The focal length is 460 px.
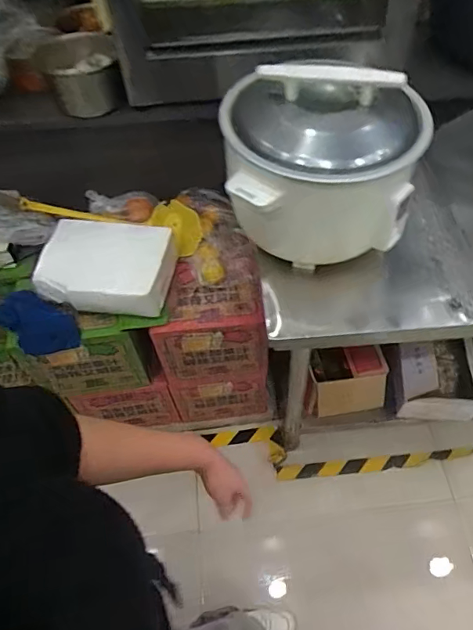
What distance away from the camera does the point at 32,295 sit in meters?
1.056

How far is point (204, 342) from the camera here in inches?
42.23

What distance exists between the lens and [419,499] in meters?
1.275

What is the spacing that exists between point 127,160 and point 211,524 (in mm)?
1003

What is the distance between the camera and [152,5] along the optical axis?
0.877 meters

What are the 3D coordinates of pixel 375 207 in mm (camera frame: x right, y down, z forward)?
(232, -176, 770)

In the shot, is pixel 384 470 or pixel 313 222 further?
pixel 384 470

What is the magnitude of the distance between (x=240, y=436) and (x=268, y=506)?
0.752 feet

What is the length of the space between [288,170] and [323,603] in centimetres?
108.5

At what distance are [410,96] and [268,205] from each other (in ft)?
0.925

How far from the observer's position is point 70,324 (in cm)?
104.2

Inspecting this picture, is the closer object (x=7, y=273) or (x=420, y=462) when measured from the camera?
(x=7, y=273)

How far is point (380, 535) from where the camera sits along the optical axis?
1.256 metres

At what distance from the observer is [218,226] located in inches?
45.52

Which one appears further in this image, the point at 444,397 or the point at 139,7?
the point at 444,397

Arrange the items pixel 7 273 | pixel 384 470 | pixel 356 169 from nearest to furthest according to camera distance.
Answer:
pixel 356 169 < pixel 7 273 < pixel 384 470

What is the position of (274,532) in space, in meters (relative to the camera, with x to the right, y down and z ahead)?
(0.111, 0.637, 1.294)

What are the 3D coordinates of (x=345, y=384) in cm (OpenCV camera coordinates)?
(28.5, 18.3, 117.4)

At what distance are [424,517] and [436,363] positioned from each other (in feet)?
1.516

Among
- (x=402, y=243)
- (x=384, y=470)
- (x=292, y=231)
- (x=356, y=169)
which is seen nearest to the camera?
(x=356, y=169)

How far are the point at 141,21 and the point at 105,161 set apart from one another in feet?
1.032

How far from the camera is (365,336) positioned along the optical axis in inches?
32.14

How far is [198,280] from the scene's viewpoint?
1094 mm
